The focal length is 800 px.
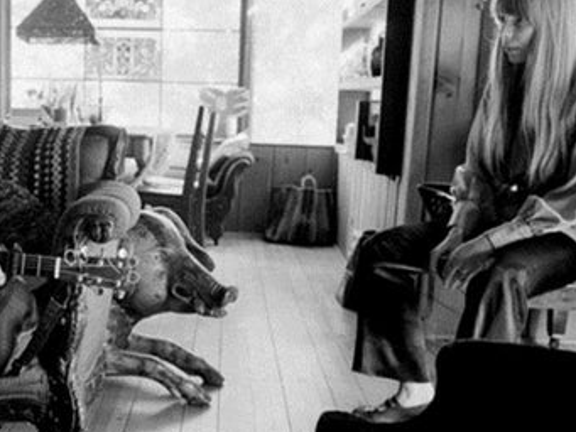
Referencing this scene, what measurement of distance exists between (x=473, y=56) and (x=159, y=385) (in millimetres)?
1753

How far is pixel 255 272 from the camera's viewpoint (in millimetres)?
4828

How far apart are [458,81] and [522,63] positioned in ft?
3.40

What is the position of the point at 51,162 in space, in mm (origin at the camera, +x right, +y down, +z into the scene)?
(-723, -165, 2386)

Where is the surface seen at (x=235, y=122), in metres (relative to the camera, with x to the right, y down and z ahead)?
(-0.42, -0.74, 6.35)

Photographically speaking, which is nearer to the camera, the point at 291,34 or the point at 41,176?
the point at 41,176

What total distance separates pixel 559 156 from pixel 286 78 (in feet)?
15.0

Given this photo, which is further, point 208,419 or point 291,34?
point 291,34

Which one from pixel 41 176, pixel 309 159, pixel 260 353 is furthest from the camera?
pixel 309 159

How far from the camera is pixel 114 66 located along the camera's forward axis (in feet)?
21.4

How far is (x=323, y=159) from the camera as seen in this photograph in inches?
255

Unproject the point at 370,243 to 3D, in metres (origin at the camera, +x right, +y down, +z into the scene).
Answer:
(0.24, 0.08, 2.48)

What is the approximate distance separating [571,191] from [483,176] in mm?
292

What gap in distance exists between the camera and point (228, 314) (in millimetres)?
3731

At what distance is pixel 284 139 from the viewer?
21.7 feet

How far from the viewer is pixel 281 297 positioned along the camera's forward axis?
4.16 metres

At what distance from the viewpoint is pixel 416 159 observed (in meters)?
3.38

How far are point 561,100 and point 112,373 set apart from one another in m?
1.52

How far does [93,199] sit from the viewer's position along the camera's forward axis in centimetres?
203

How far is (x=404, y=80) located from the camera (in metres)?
3.53

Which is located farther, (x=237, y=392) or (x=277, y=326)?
(x=277, y=326)

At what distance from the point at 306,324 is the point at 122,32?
3786 millimetres

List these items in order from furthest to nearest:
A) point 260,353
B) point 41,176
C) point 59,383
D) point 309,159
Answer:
1. point 309,159
2. point 260,353
3. point 41,176
4. point 59,383
